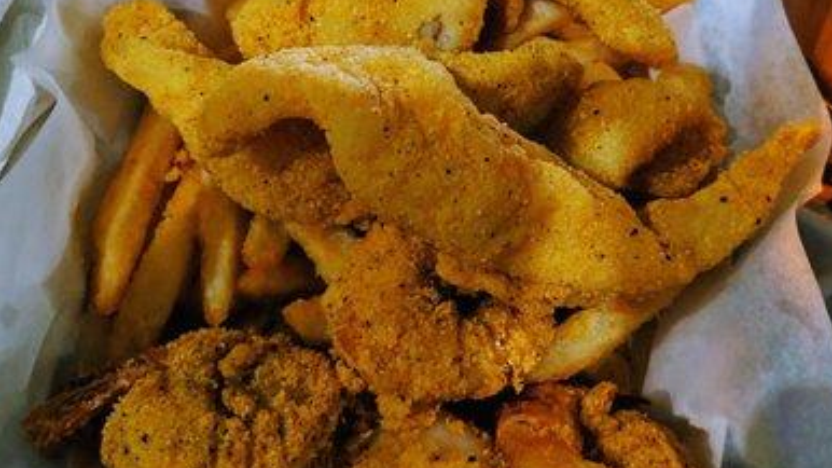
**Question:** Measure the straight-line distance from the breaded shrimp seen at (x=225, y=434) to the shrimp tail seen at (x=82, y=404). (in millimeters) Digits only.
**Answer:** 41

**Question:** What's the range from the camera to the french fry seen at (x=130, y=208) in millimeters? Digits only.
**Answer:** 464

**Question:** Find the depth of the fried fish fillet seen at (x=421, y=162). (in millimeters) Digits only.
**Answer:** 409

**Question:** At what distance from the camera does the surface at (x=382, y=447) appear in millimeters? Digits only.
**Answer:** 438

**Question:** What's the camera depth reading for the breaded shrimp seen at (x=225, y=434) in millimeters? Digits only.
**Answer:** 420

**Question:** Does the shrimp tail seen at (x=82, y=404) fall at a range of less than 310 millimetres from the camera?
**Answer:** No

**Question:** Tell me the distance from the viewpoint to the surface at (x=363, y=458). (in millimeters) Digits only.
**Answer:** 440

